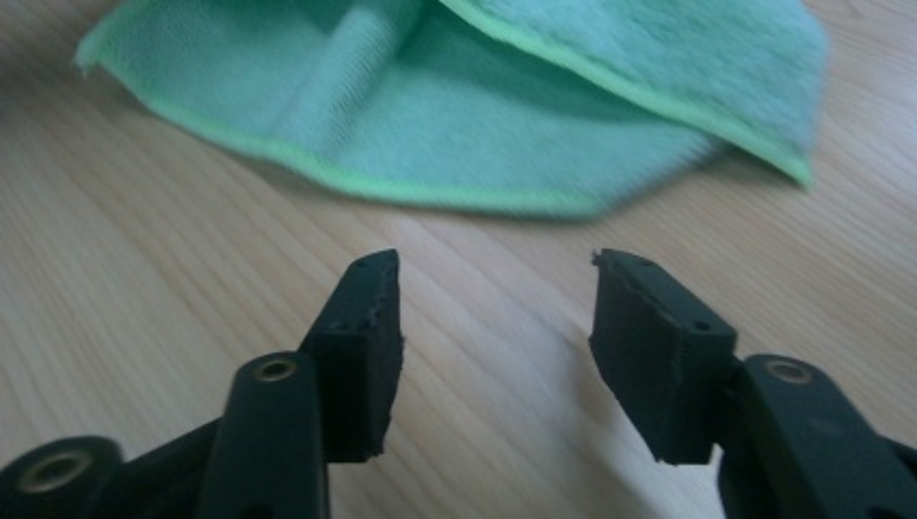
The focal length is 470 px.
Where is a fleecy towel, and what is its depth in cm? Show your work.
Pixel: (517, 107)
Endpoints: (152, 109), (816, 109)
Apparent size = 816 − 152 = 664 px
Real size ≈ 22.5 cm
Distance from the camera = focal length × real size ÷ apparent size = 470 × 22.5 ÷ 664 = 15.9 cm
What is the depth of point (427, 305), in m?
0.131
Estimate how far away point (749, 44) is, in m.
0.144
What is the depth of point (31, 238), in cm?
15.5
